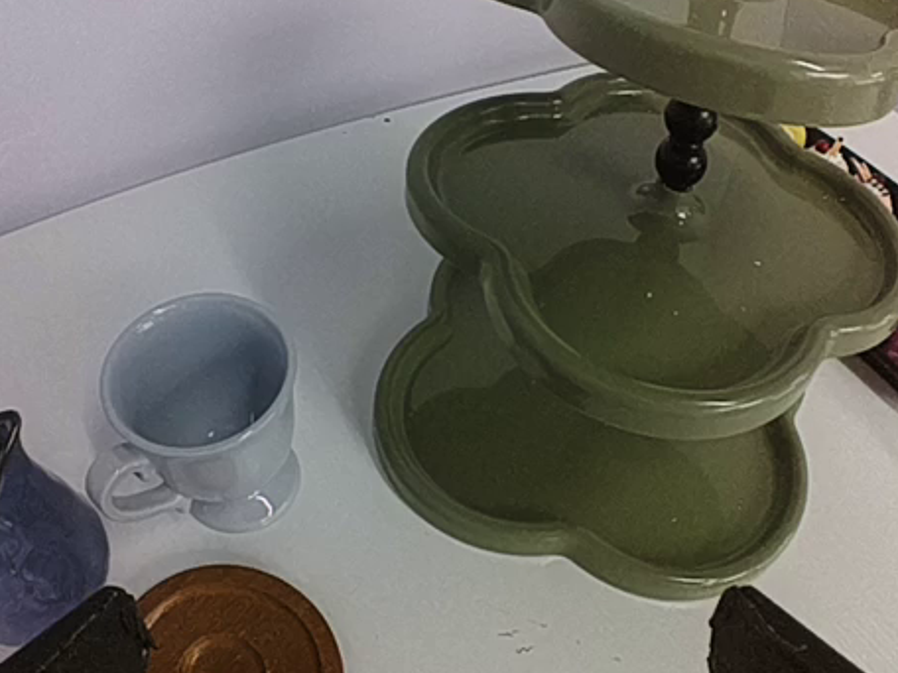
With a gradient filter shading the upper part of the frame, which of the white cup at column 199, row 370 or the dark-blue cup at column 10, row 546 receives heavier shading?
the white cup
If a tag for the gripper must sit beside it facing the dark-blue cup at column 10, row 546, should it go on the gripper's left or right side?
left
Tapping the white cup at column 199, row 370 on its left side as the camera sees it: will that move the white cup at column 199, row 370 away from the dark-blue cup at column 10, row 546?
yes
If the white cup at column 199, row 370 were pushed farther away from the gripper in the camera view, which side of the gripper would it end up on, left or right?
left
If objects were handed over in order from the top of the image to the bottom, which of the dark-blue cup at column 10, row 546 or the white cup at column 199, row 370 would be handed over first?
the white cup
